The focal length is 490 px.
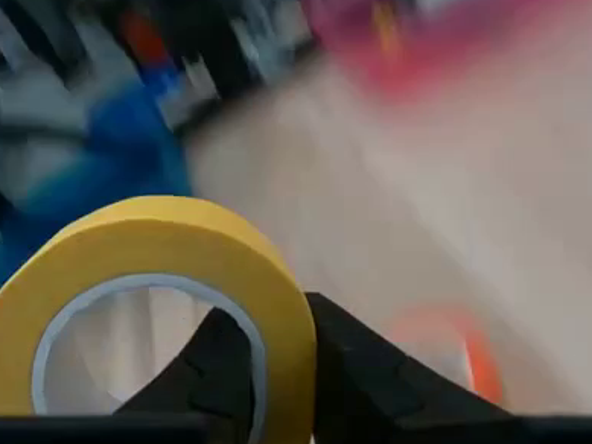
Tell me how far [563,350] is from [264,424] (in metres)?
0.234

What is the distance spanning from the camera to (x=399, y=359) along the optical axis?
0.075 m

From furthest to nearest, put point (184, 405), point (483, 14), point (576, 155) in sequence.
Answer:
point (483, 14) > point (576, 155) > point (184, 405)

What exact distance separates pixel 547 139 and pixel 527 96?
0.057 metres

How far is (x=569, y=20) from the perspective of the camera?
0.461m

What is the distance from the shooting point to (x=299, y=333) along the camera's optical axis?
0.290ft

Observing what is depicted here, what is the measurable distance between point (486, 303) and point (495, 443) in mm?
288

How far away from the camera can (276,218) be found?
0.456 metres

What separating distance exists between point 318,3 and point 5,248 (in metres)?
0.476

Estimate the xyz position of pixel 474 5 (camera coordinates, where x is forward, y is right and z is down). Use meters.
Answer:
(0.454, 0.152, -0.188)

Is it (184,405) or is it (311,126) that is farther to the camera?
(311,126)

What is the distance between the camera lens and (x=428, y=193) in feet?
1.291

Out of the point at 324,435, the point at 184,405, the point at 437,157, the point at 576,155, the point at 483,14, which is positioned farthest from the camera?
the point at 483,14

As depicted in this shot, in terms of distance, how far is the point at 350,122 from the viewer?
1.675 ft

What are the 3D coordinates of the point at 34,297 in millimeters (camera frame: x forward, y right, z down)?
(82, -47, 14)

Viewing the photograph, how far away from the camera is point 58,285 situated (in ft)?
0.271

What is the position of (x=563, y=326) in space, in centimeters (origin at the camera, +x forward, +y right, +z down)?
(28.2, 14.1, 5.6)

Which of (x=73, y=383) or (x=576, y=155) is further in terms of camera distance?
(x=576, y=155)

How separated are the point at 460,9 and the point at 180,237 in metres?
0.443

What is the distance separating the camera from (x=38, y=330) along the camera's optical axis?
82 mm

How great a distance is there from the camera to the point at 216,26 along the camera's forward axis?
576 mm

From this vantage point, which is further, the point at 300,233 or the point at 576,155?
the point at 300,233

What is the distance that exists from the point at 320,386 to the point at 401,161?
14.45 inches
